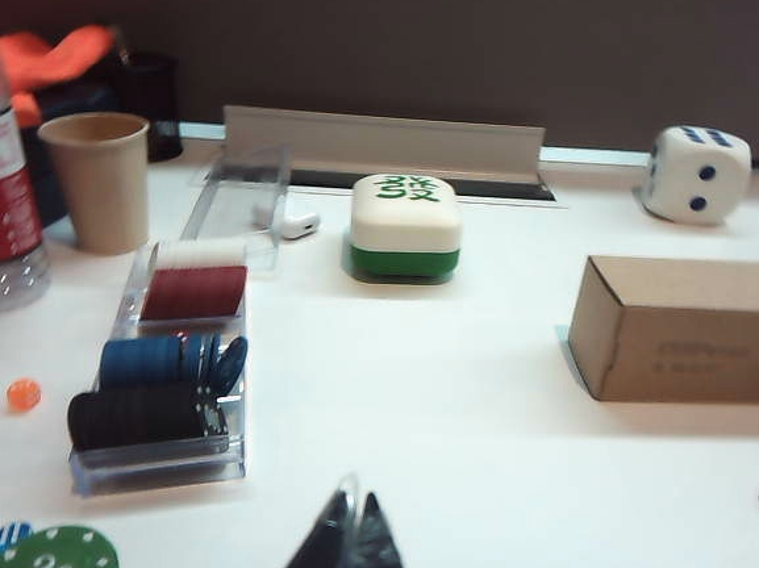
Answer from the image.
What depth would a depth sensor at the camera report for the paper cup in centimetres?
42.6 cm

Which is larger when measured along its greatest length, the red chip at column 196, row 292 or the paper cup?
The paper cup

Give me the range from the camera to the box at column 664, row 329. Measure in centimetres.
33.6 cm

